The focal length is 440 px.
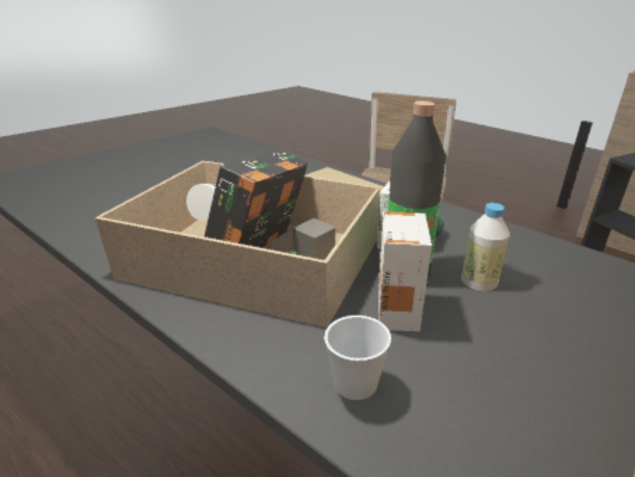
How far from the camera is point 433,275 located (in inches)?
32.05

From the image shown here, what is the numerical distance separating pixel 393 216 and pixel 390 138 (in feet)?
5.63

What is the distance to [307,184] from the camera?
93.2cm

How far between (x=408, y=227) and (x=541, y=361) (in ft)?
0.91

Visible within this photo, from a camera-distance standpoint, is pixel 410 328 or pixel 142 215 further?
pixel 142 215

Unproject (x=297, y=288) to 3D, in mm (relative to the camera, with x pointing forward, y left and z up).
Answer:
(677, 28, -75)

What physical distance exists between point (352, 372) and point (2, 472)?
1.44m

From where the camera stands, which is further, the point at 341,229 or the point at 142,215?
the point at 341,229

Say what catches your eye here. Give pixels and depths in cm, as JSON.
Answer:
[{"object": "box", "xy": [403, 270], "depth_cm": 62.6}, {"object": "bottle", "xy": [485, 250], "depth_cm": 73.0}, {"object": "cube", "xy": [314, 239], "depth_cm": 82.3}, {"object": "cup", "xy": [356, 343], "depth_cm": 59.9}]

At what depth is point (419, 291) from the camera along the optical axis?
25.20 inches

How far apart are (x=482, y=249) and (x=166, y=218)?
0.61 meters

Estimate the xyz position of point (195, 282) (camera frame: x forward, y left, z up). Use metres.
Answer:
(0.753, 0.198, -0.073)

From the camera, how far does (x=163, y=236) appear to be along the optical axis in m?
0.73

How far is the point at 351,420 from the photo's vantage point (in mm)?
539

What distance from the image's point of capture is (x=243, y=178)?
2.357ft

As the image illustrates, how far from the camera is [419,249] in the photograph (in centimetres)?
60.6

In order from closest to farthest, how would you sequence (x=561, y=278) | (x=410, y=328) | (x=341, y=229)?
1. (x=410, y=328)
2. (x=561, y=278)
3. (x=341, y=229)

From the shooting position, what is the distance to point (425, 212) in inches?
28.04
